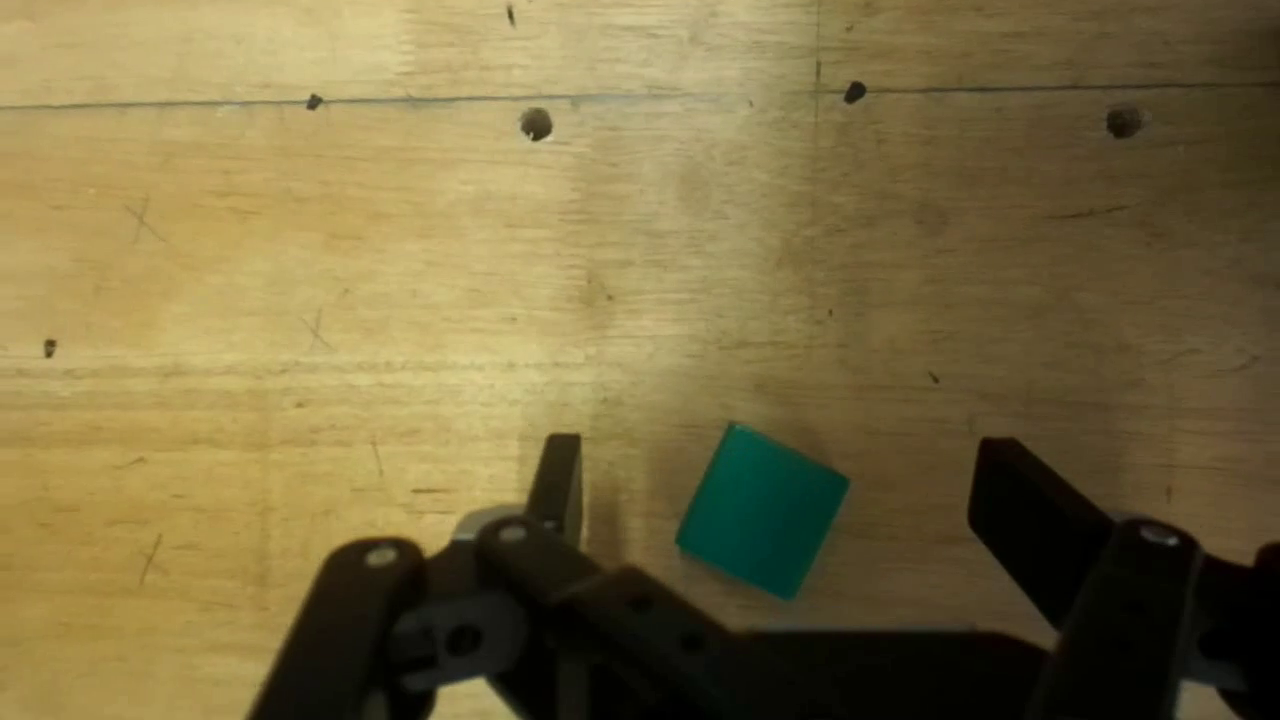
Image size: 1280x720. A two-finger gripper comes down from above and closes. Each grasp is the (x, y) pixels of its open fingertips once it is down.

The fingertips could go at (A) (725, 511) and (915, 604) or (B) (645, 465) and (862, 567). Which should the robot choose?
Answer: B

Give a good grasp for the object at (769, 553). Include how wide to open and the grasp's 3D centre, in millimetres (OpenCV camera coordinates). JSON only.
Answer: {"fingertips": [[669, 457], [854, 547]], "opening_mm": 54, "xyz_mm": [31, 37, 197]}

